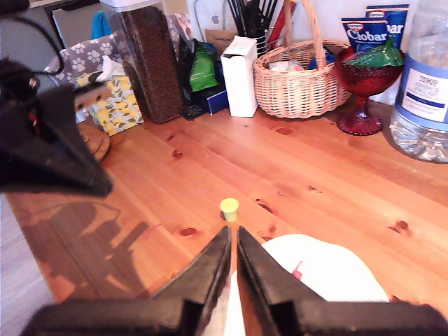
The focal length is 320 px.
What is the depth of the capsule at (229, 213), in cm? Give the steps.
True size ~ 3.8 cm
Edge pixels: (229, 198), (229, 222)
Apparent size = 222 - 198 = 24 px
Depth = focal length * true size / apparent size = 320 * 3.8 / 24 = 50.7 cm
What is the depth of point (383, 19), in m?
0.532
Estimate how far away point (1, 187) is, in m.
0.227
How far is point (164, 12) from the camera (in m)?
0.661
